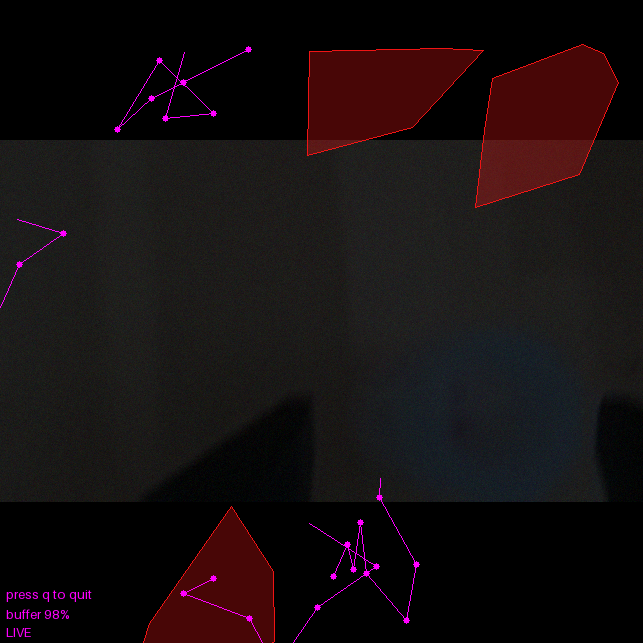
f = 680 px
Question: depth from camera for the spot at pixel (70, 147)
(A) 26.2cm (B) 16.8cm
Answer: B

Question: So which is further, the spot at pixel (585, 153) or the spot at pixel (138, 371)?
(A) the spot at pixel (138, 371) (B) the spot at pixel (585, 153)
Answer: B

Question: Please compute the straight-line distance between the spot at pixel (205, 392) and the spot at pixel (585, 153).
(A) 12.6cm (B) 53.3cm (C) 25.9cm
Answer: A

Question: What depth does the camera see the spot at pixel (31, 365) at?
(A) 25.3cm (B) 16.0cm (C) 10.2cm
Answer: B

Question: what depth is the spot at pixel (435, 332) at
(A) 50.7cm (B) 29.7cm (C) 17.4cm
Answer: C

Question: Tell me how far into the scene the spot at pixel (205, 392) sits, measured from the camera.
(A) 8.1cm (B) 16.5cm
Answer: B

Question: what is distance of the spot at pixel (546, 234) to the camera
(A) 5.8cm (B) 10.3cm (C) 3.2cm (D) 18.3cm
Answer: D

